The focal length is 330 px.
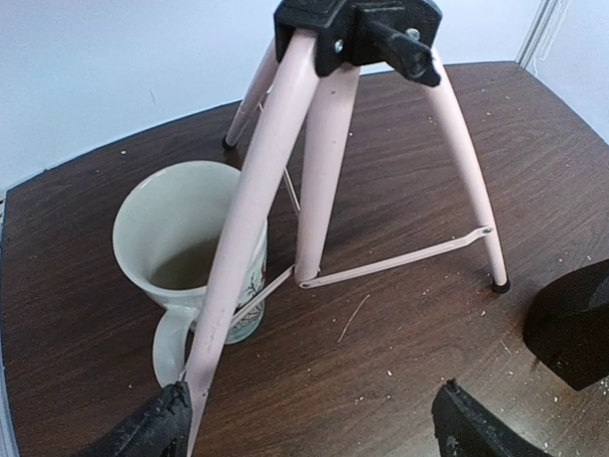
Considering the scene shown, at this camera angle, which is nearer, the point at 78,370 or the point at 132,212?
the point at 132,212

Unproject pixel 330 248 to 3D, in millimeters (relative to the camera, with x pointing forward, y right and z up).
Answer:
(337, 26, -21)

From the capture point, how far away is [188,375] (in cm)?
13.4

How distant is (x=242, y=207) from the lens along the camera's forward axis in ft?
0.351

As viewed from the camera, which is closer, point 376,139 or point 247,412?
point 247,412

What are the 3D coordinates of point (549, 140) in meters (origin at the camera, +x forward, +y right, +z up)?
(0.488, 0.451, 0.164)

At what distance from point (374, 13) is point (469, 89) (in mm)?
578

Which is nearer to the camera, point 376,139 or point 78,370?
point 78,370

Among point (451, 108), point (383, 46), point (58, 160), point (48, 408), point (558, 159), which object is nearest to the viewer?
point (383, 46)

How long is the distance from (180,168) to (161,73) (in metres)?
0.268

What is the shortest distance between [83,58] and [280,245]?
0.336 meters

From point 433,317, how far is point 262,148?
0.267 metres

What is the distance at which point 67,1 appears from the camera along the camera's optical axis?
0.821ft

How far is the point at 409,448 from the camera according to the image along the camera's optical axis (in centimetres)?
23.2

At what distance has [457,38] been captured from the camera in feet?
1.821

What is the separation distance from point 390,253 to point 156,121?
14.38 inches

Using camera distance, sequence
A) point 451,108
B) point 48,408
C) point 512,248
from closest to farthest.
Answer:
point 451,108
point 48,408
point 512,248

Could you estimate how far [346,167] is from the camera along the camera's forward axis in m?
0.401

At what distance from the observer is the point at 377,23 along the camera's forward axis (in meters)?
0.085

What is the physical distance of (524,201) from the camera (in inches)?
15.60

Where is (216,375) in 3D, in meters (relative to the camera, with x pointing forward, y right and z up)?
(0.261, -0.076, -0.125)

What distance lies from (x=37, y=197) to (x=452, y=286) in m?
0.526

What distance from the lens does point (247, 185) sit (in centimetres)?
10.5
